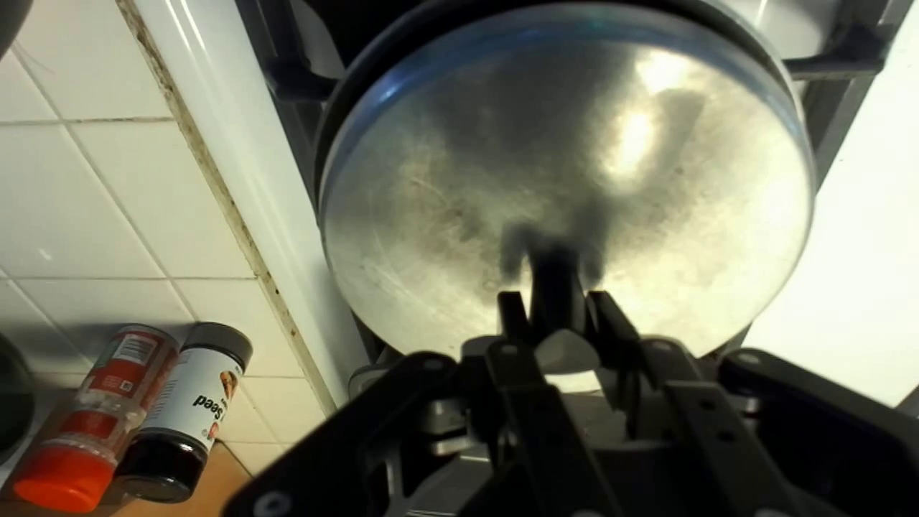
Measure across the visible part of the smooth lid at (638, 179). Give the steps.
Actual size ≈ 13.4 cm
Opposite edges: (321, 180), (810, 179)
Size in the image = √((810 − 321)² + (180 − 179)²) = 489 px
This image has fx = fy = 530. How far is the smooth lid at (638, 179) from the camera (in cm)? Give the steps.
Depth = focal length × actual size ÷ size in the image = 530 × 13.4 ÷ 489 = 14.5 cm
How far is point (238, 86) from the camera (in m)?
0.248
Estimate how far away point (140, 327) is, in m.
0.379
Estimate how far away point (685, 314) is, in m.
0.175
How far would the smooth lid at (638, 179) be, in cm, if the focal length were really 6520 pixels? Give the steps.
Depth = focal length × actual size ÷ size in the image = 6520 × 13.4 ÷ 489 = 178.7 cm
